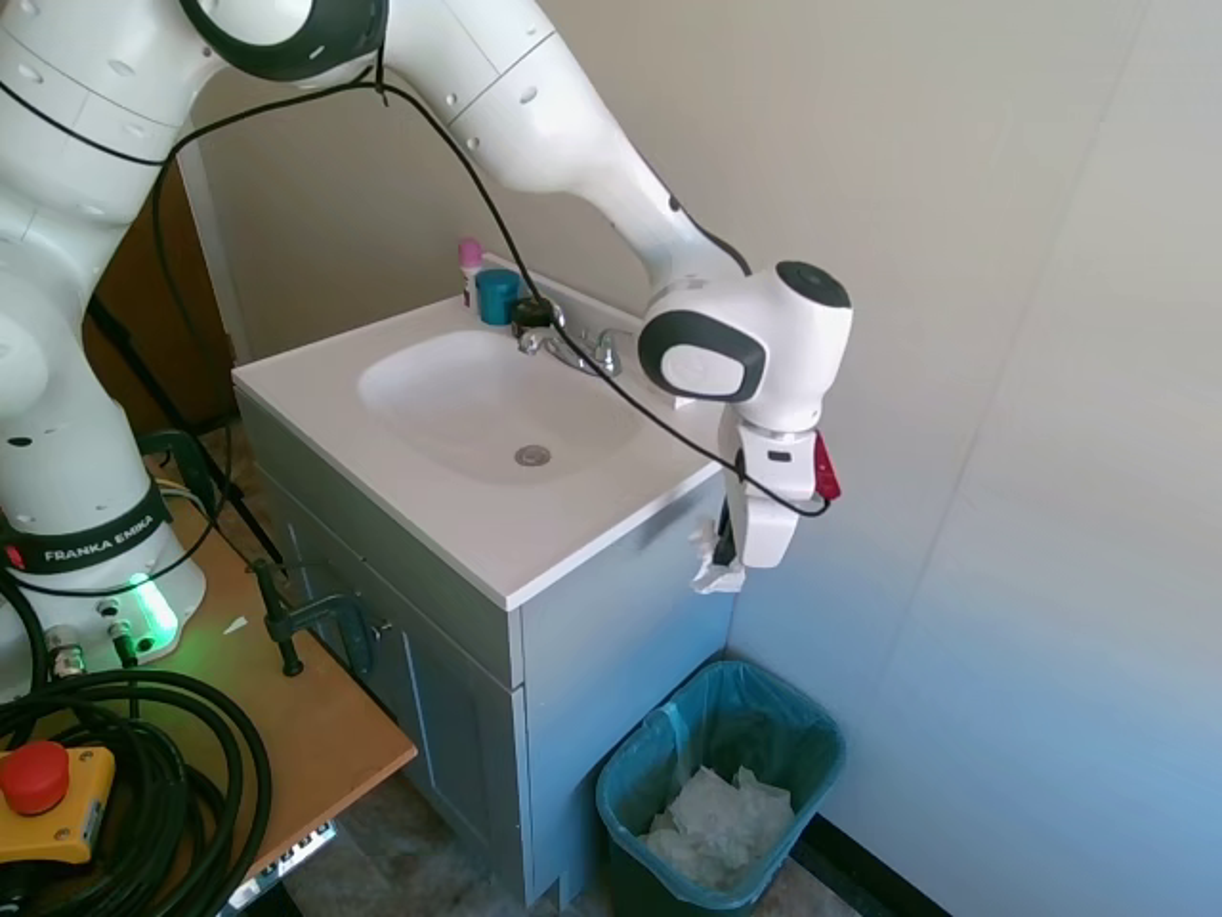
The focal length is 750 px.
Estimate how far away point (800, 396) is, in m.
0.638
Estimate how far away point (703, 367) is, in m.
0.615
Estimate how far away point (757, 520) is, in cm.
65.7
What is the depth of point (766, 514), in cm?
65.6
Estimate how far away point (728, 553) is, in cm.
80.2
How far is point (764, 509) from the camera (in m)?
0.655
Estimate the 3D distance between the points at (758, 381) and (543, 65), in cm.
28.9
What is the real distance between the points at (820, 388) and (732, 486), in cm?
15.0
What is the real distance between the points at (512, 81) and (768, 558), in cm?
44.1
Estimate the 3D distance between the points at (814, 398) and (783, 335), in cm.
7.3
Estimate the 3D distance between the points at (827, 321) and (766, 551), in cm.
21.1
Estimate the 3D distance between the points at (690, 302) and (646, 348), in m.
0.052
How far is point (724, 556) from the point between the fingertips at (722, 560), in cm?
1.9
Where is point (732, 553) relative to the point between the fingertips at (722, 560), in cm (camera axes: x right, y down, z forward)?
0.7, -1.2, -2.4
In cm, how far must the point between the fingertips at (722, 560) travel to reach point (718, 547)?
2.8
